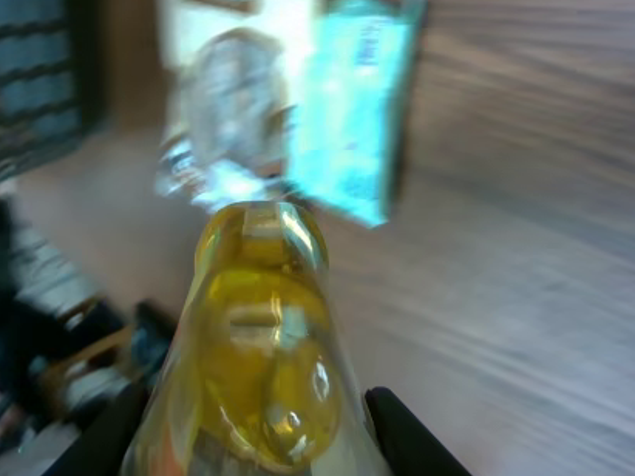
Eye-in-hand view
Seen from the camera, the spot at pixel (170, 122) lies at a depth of 444 mm.
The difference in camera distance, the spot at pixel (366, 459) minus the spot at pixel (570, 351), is -195 mm.
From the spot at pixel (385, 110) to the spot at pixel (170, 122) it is 243 mm.
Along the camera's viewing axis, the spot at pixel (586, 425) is 290 mm out.
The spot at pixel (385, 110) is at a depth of 273 mm.
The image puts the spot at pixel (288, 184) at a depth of 339 mm.
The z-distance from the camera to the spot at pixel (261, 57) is 305 mm.
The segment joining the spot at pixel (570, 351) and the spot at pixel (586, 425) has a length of 46 mm.
